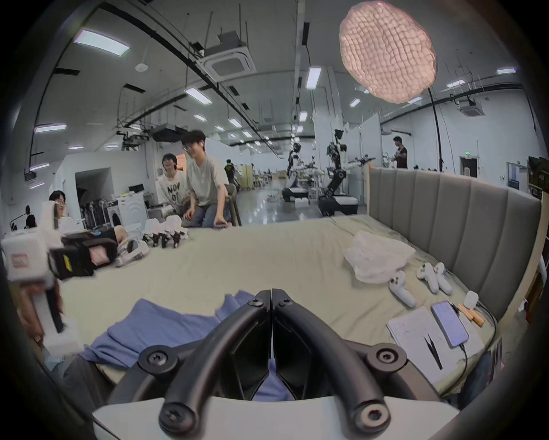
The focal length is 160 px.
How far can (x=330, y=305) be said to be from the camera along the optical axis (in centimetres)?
40.1

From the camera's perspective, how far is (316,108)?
5.085 meters

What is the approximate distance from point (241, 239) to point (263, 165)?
21.845 feet

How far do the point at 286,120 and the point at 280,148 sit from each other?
1474 millimetres

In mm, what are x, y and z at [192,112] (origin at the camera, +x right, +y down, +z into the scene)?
(-3816, -4972, 5828)

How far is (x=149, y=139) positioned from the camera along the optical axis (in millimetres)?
5481

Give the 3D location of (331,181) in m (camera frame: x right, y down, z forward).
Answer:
(0.989, -0.681, 2.690)

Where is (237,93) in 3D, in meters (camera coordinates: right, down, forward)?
(-1.598, -5.478, 5.517)

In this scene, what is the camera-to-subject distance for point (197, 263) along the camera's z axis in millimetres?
679

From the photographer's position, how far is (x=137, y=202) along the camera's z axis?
7.072 ft

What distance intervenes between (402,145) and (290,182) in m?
3.217

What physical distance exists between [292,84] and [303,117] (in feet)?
5.099

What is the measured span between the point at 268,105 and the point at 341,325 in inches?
320.47

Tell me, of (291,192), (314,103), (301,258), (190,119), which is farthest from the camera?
(190,119)

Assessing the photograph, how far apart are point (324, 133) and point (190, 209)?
220.32 inches

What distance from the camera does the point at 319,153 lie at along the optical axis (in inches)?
215.31

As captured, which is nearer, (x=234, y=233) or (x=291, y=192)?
(x=234, y=233)

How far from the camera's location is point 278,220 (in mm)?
2904

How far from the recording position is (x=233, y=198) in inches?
65.18

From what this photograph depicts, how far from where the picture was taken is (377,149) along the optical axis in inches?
87.93

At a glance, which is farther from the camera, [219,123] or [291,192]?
[219,123]

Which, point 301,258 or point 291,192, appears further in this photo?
point 291,192

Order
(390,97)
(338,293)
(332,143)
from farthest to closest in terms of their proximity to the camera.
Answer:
(332,143)
(390,97)
(338,293)
